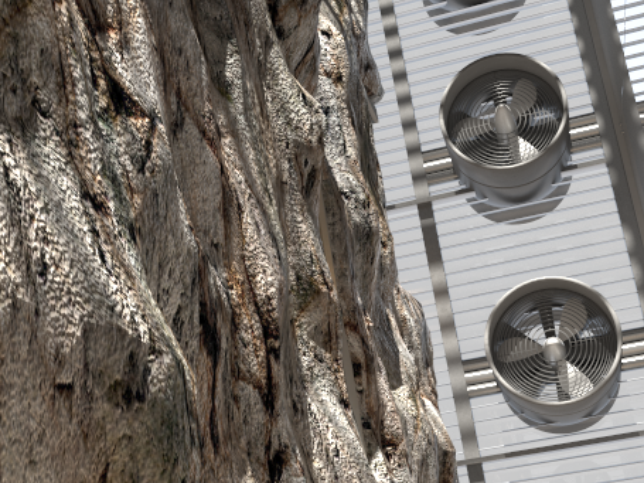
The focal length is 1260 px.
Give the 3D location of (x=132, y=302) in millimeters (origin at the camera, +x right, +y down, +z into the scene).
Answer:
(-569, 182, 3732)

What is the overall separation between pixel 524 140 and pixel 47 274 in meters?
13.7

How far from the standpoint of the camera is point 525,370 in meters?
15.8

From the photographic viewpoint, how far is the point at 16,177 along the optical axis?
11.1ft

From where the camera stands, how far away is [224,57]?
6.91 meters

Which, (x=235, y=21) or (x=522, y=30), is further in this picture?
(x=522, y=30)

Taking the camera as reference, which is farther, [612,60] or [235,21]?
[612,60]

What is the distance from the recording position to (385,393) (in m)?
10.2

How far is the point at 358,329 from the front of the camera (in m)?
9.78

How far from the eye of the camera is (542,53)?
1798cm

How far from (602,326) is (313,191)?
28.0 ft

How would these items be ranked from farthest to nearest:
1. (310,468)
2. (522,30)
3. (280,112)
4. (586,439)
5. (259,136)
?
(522,30)
(586,439)
(280,112)
(259,136)
(310,468)

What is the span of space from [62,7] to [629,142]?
44.0ft

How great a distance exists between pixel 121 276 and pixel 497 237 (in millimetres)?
13866

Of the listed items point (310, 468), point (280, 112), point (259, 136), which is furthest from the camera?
point (280, 112)

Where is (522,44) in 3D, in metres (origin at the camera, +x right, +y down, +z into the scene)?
(2.78, -2.74, 18.03)

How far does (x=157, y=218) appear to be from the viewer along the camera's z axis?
184 inches

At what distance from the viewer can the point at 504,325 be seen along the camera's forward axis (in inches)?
653

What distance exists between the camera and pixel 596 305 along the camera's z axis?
15865mm

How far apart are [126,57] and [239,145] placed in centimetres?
190

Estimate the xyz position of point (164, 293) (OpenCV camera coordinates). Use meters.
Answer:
(-0.60, 0.20, 4.76)

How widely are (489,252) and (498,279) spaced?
1.29 feet

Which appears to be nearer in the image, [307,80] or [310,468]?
[310,468]
